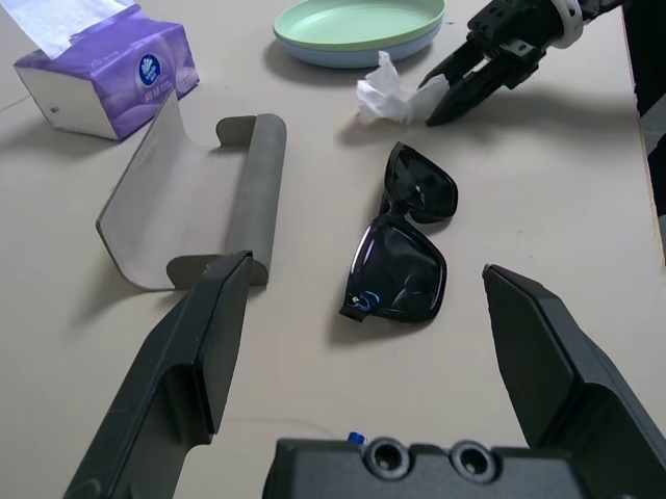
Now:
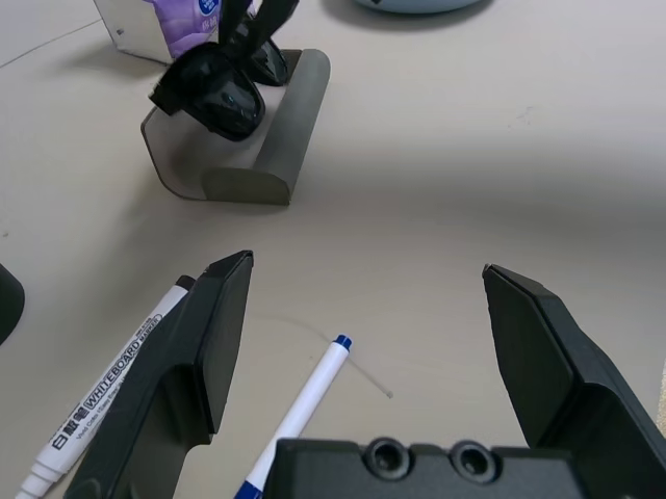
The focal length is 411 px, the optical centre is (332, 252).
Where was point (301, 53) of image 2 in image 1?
[255, 119]
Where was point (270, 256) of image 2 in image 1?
[254, 347]
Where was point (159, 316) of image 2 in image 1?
hidden
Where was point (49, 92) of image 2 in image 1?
out of view
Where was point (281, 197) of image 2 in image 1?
[257, 278]
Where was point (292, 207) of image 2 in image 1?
[271, 288]
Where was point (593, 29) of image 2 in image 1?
hidden
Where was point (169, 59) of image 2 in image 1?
[112, 135]
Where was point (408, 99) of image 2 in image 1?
[369, 155]
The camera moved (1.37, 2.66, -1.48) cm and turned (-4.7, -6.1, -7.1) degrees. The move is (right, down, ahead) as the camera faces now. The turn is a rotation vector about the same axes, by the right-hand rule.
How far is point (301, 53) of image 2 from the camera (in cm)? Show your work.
In image 1: (255, 119)
Lens distortion: small
Corrected for the turn = (255, 119) rotated by (4.7, 6.1, 7.1) degrees = (317, 77)
Disparity in y = 77 - 53 = 24 px
Pixels from centre = 77 - 252 = -175 px
Depth = (focal length · move down - pixels from centre · move ahead) / disparity = (411 · 2.66 - (-175) · (-1.48)) / 24 = (1093.26 - 259) / 24 = 834.26 / 24 = 34.8 cm
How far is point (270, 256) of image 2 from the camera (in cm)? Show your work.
In image 1: (254, 347)
Lens distortion: small
Corrected for the turn = (254, 347) rotated by (4.7, 6.1, 7.1) degrees = (291, 304)
Disparity in y = 304 - 256 = 48 px
Pixels from centre = 304 - 252 = 52 px
Depth = (focal length · move down - pixels from centre · move ahead) / disparity = (411 · 2.66 - 52 · (-1.48)) / 48 = (1093.26 - (-76.96)) / 48 = 1170.22 / 48 = 24.4 cm
